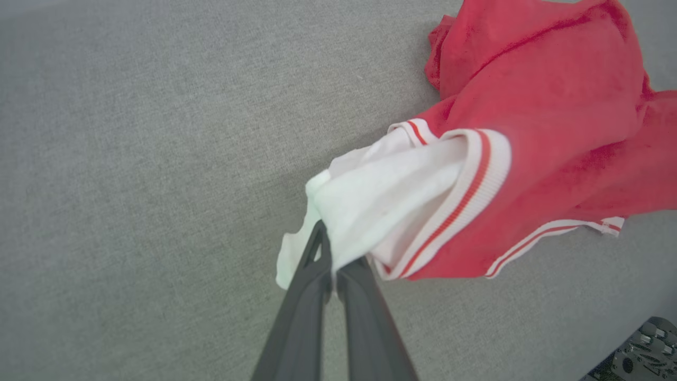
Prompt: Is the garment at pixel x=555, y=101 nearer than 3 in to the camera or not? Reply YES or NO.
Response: NO

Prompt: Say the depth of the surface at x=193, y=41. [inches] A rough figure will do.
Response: 8

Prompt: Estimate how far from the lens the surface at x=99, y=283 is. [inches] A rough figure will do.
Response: 6

